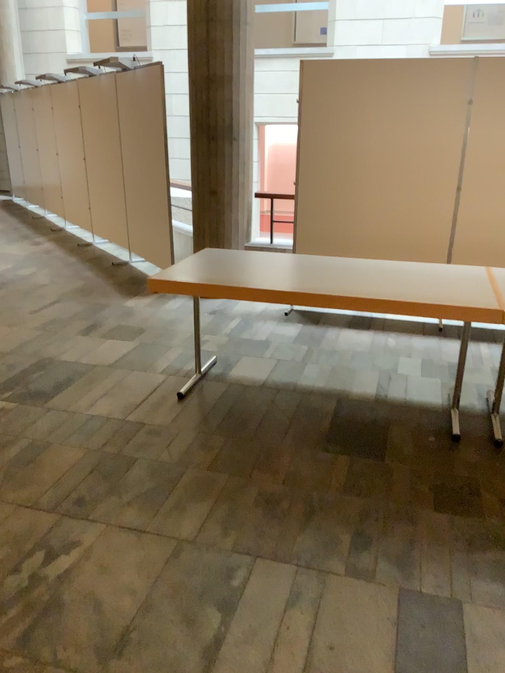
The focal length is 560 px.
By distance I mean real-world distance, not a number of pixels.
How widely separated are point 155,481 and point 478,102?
11.1ft

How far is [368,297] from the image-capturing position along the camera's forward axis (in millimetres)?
2619

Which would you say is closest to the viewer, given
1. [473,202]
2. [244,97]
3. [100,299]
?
[473,202]

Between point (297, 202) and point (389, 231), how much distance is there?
77 cm

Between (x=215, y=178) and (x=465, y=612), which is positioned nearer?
(x=465, y=612)

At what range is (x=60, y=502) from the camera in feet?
7.69

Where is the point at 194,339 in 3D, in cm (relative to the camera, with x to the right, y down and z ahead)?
(-36, 3, 345)

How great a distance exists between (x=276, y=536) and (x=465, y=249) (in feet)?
9.78

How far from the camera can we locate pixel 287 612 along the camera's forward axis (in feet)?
5.99

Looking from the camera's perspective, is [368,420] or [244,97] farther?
[244,97]

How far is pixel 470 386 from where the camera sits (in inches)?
134

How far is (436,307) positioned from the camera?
251 cm

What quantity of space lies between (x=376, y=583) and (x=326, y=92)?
3.50 meters

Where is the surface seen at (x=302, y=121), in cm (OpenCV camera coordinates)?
(37, -164, 431)

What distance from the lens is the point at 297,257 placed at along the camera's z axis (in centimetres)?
342

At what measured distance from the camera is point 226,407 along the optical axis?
10.4 ft

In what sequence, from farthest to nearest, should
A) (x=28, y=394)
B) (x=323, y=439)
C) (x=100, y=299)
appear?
(x=100, y=299) > (x=28, y=394) > (x=323, y=439)

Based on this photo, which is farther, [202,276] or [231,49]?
[231,49]

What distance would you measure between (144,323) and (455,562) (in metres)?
3.00

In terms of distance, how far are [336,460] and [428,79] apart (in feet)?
9.44

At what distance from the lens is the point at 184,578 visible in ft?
6.43

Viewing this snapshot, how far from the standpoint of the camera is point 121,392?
331 cm

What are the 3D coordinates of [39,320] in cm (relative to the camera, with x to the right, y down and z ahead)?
(-167, -11, 439)
